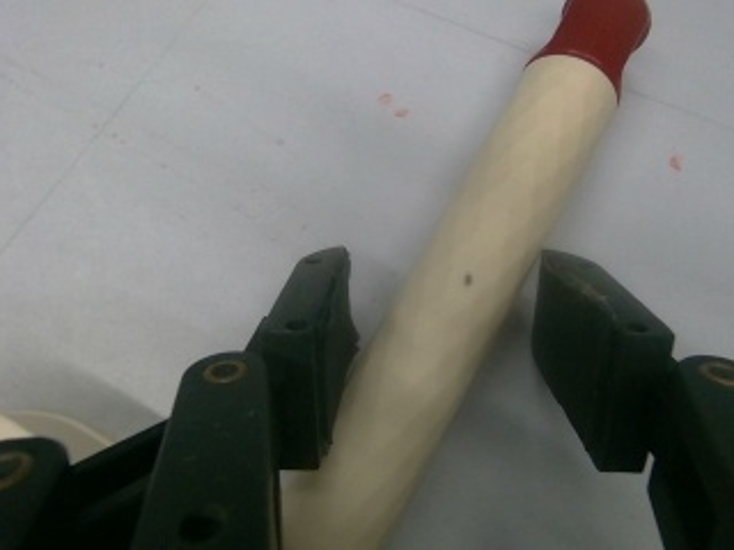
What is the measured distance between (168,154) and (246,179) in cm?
2.2

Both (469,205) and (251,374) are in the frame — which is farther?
(469,205)

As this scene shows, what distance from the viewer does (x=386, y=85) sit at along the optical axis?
0.13m

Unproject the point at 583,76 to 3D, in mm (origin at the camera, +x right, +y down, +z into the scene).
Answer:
(43, -39, 95)

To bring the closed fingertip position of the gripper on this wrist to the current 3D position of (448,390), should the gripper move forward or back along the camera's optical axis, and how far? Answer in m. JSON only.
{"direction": "back", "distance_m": 0.026}

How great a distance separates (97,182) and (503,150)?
0.321ft

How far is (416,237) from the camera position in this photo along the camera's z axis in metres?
0.12

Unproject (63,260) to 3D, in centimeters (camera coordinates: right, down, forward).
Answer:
(-7.0, -0.3, 12.1)

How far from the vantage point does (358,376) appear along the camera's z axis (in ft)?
0.28

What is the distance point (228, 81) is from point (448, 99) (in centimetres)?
5.9

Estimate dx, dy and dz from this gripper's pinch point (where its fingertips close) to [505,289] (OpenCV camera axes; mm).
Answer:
(8, -4, -23)

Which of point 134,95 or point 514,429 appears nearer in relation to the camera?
point 514,429

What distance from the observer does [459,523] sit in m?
0.10

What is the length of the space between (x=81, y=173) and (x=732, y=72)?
17.5 centimetres

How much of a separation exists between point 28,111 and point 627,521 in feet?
0.56

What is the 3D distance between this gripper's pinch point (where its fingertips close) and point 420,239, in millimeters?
17

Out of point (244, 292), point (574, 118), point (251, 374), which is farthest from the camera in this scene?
point (244, 292)

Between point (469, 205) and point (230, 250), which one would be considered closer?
point (469, 205)

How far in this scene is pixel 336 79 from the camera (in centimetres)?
13.4

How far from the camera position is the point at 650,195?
119 millimetres

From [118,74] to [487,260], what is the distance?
11.3 cm

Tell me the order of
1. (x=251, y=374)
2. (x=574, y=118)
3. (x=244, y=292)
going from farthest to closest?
(x=244, y=292) > (x=574, y=118) > (x=251, y=374)

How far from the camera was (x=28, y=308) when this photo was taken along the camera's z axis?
11.7cm

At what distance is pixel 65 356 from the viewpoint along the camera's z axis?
0.11 meters

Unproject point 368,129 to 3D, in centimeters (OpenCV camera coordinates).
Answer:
(0.1, -3.8, 12.9)

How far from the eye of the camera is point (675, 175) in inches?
4.75

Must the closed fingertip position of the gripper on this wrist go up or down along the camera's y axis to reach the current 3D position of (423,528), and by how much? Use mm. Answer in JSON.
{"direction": "down", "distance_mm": 44}
